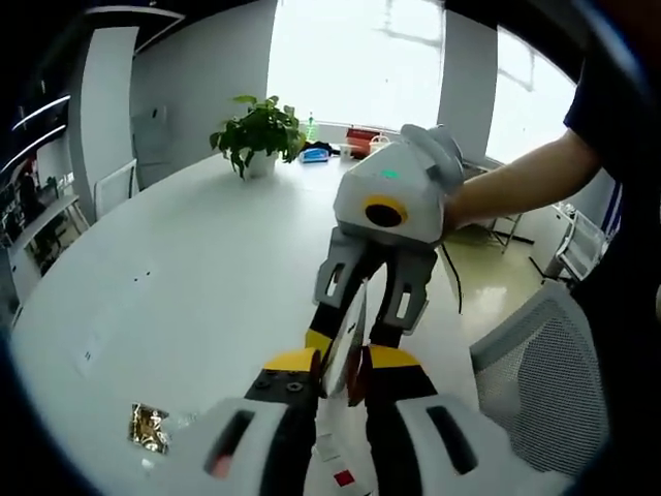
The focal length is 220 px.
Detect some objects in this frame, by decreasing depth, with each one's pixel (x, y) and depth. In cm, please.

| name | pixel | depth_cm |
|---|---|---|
| green plastic bottle | [312, 127] | 144.1 |
| white cup | [345, 149] | 115.6 |
| blue packet | [316, 154] | 105.7 |
| green potted plant | [253, 142] | 66.6 |

